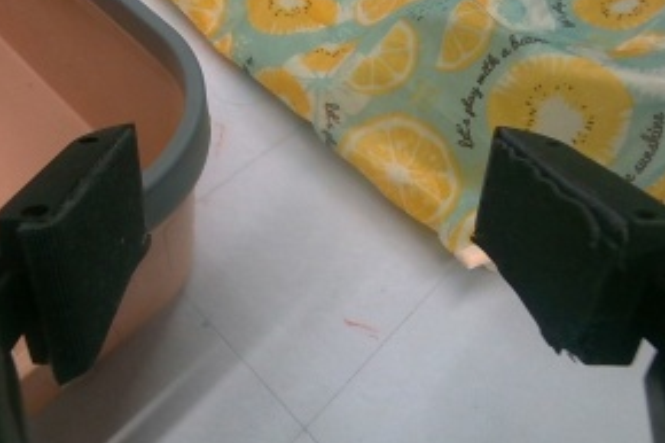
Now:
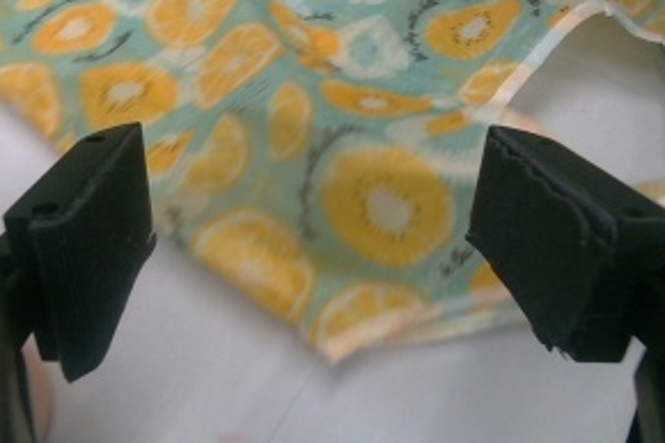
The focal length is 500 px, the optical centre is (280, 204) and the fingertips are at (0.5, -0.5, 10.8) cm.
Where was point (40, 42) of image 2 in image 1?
out of view
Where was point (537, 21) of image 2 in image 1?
out of view
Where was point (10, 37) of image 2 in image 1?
out of view
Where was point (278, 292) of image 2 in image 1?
[423, 196]
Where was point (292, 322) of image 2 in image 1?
[433, 225]
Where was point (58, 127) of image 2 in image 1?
[219, 26]
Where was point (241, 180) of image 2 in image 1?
[404, 85]
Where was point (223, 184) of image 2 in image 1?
[385, 88]
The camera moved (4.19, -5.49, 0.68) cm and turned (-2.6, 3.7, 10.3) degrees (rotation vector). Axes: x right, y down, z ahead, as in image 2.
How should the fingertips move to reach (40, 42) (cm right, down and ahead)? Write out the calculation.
Same point in image 1: out of view, so can't triangulate
Depth ~ 25.0 cm
Right of the camera = (x - centre x) * depth / focal length = (40 - 280) * 25.0 / 500 = -12.0 cm
Down from the camera = (y - centre y) * depth / focal length = (42 - 204) * 25.0 / 500 = -8.1 cm
Offset = (right, down, depth) - fingertips = (-12.0, -8.1, 25.0) - (0.5, -0.5, 10.8) = (-12.5, -7.6, 14.2) cm
Between the fingers? no
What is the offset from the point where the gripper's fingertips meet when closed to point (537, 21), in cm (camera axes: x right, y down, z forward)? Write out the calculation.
Same point in image 1: out of view, so can't triangulate
Depth ~ 24.7 cm
Right of the camera ~ 12.9 cm
Down from the camera ~ -9.1 cm
Offset = (right, down, depth) - fingertips = (12.9, -9.1, 24.7) - (0.5, -0.5, 10.8) = (12.4, -8.6, 13.9) cm
Between the fingers? no
